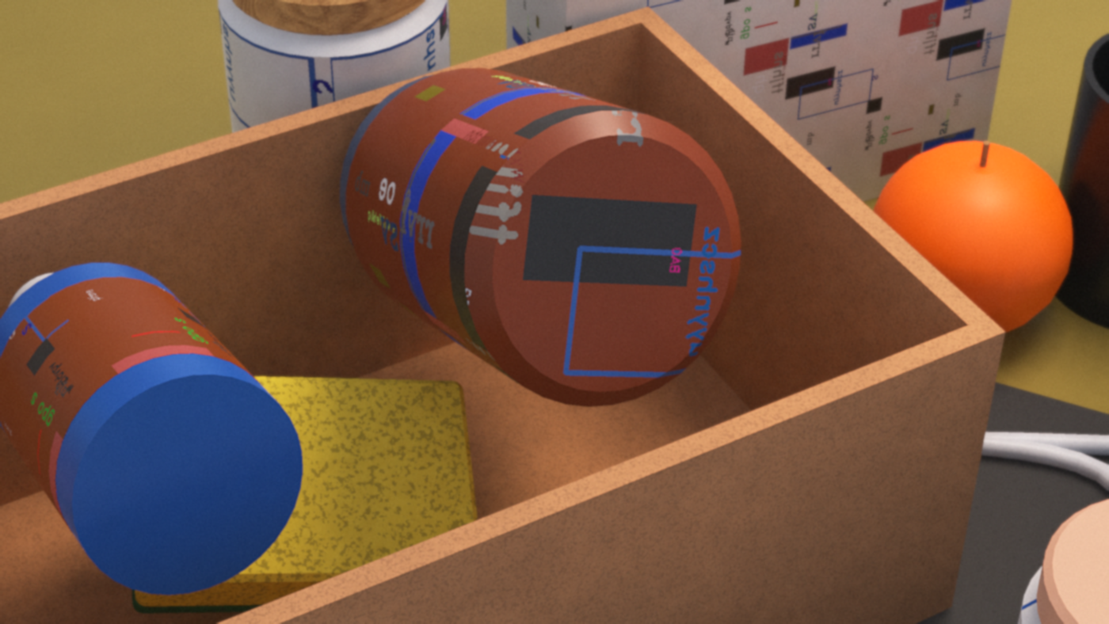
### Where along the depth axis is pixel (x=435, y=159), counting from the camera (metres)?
0.623 m

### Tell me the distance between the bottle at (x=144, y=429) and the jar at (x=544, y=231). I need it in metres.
0.122 m

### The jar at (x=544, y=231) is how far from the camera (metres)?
0.585 m

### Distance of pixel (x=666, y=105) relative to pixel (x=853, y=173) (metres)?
0.132 m

